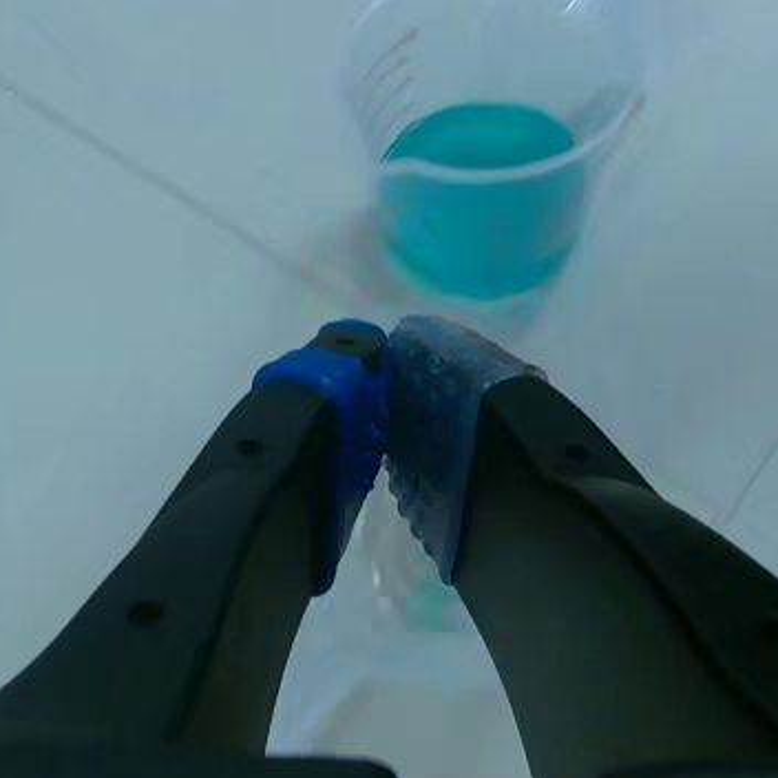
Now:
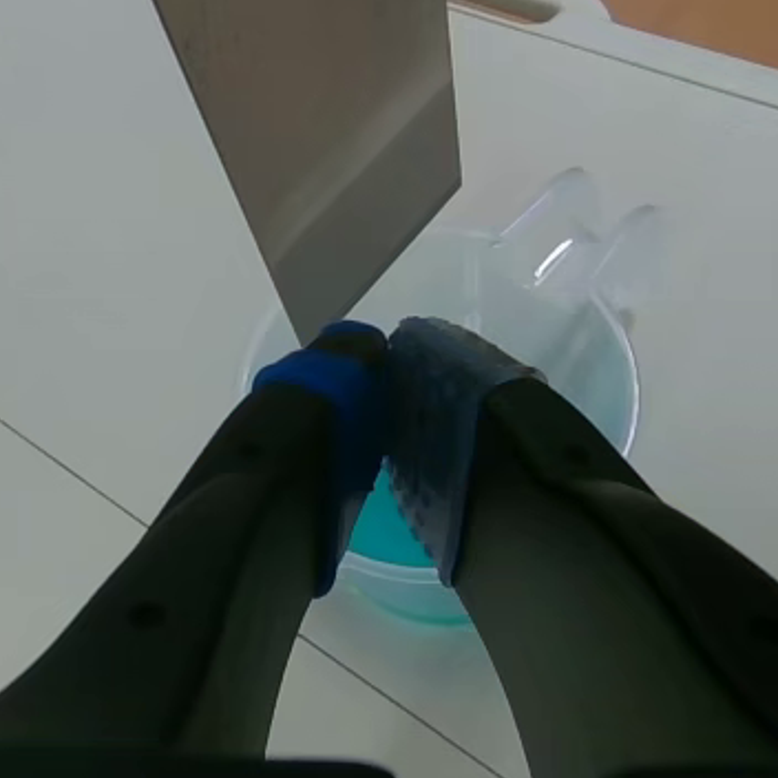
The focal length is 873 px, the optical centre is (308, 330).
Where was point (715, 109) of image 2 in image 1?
out of view
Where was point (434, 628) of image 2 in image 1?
[461, 305]
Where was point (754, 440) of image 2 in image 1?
[735, 183]
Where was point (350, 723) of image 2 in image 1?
hidden
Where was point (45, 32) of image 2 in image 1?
out of view
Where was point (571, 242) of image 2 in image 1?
out of view
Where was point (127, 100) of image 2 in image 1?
out of view
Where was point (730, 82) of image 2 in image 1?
out of view
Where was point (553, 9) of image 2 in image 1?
out of view
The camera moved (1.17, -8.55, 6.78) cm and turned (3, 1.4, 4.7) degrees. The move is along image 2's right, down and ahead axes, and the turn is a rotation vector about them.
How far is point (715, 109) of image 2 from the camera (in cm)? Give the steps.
Same point in image 1: out of view, so can't triangulate
Depth: about 33.1 cm
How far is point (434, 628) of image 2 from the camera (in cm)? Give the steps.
Same point in image 1: (461, 305)
Lens distortion: small
Corrected for the turn = (461, 305) rotated by (-3, -1.4, -4.7) degrees = (438, 339)
Shift in y = 339 - 628 = -289 px
Pixels from centre = 339 - 330 = 9 px
Depth = (focal length * move down - pixels from centre * move ahead) / shift = (873 * (-8.55) - 9 * 6.78) / (-289) = (-7464.15 - 61.02) / (-289) = -7525.17 / (-289) = 26.0 cm
